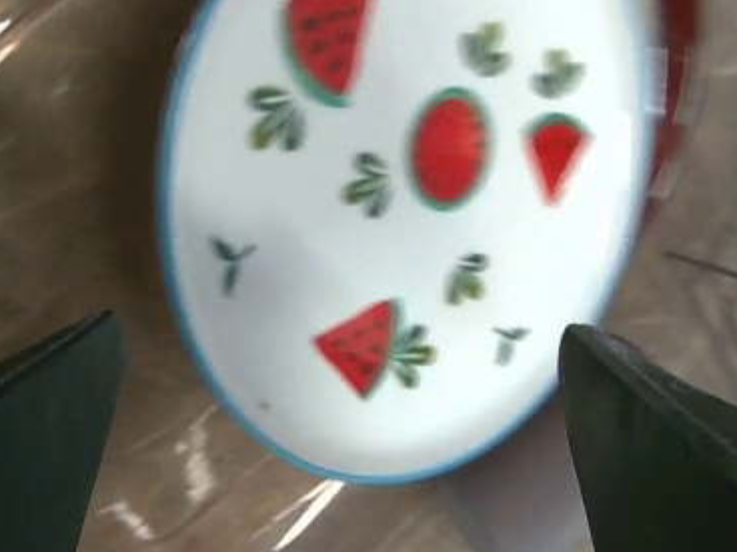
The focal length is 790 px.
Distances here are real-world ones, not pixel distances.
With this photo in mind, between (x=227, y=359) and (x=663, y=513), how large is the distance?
146 millimetres

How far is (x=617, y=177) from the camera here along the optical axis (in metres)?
0.313

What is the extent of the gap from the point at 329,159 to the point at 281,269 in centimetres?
3.7

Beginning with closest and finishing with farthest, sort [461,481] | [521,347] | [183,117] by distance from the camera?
[183,117]
[521,347]
[461,481]

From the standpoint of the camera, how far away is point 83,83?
0.243 metres

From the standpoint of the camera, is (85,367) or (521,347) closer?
(85,367)

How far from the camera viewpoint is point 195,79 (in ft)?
0.659

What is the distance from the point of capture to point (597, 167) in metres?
0.307

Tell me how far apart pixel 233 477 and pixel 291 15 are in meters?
0.187

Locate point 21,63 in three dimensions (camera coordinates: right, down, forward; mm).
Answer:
(-104, -64, 232)

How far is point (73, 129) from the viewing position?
0.804 feet

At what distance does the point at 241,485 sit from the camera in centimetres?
32.1

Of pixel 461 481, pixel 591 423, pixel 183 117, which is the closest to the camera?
pixel 591 423

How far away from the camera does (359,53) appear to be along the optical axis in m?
0.235

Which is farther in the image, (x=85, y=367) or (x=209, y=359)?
(x=209, y=359)

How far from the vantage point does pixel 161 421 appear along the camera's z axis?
0.960 feet

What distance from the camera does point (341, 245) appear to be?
0.250 m

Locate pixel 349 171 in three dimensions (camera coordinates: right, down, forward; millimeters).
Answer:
(-6, -33, 246)

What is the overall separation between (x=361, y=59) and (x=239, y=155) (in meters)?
0.051

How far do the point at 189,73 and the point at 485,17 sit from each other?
10.9 cm

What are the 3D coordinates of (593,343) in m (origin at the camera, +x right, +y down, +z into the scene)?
(0.037, 0.011, 0.129)

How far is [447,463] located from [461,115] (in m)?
0.127
